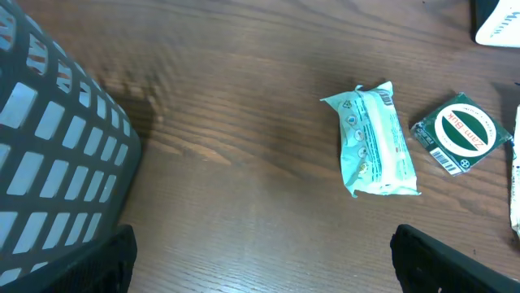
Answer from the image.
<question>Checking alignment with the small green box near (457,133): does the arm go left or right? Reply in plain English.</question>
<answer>Right for the small green box.</answer>
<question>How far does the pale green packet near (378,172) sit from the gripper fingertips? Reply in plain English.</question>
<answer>Roughly 18.8 centimeters.</answer>
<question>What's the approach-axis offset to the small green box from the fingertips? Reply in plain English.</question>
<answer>17.0 centimeters from the fingertips.</answer>
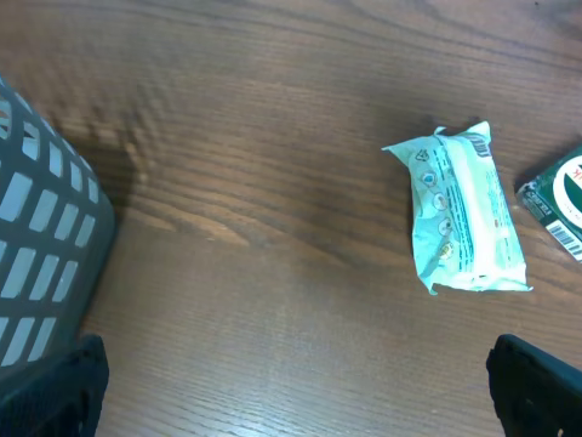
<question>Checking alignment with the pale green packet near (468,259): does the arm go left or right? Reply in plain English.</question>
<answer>Right for the pale green packet.</answer>
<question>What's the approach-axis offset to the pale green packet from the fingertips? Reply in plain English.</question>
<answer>14.0 centimeters from the fingertips.</answer>
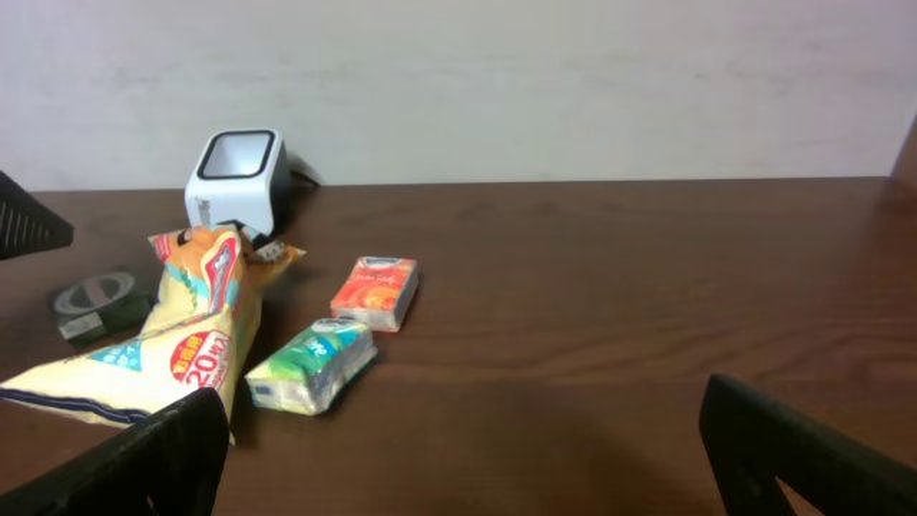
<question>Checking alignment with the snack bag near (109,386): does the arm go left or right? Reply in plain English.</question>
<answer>Left for the snack bag near (109,386).</answer>
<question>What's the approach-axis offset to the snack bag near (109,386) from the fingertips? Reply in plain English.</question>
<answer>13.1 centimeters from the fingertips.</answer>
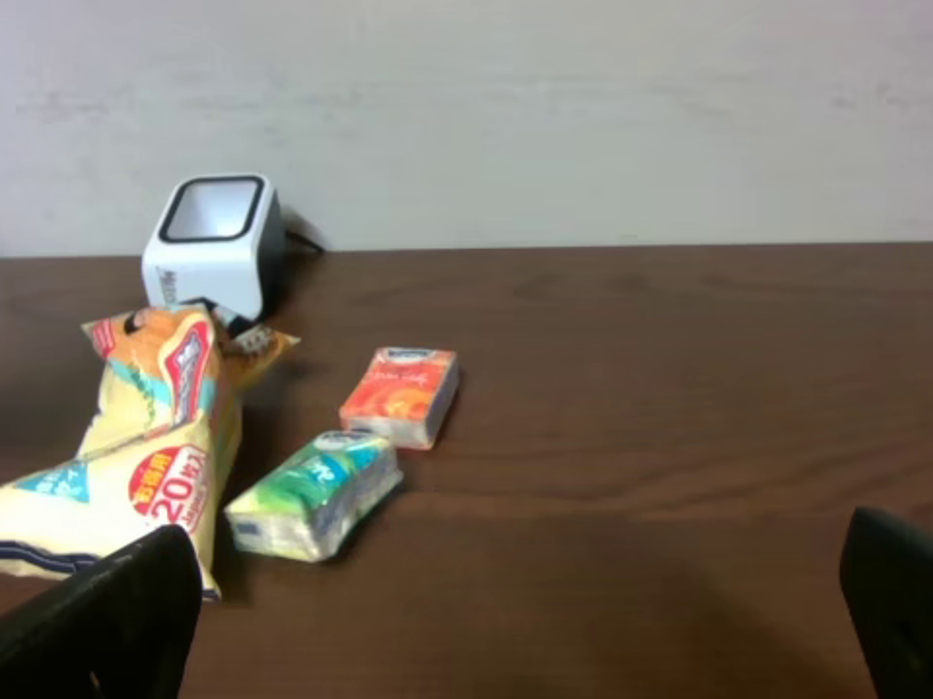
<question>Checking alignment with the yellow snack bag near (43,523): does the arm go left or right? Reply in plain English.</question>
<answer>Left for the yellow snack bag near (43,523).</answer>
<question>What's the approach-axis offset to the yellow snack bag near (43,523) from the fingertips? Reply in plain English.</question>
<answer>13.1 centimeters from the fingertips.</answer>
